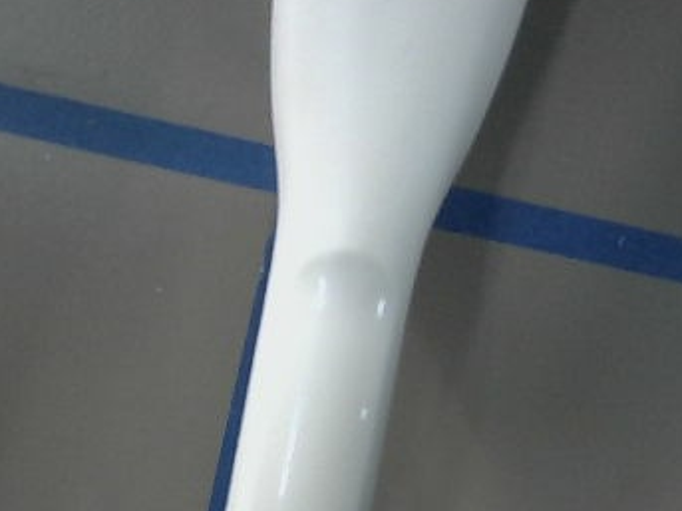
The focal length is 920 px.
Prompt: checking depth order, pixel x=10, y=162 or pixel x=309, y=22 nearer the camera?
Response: pixel x=309, y=22

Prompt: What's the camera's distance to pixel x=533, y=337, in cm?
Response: approx. 21.0 cm

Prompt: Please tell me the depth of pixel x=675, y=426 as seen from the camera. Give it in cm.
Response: approx. 21.8 cm

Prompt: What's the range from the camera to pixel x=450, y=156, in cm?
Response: approx. 14.6 cm

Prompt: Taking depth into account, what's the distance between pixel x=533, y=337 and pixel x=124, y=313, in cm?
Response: approx. 9.3 cm

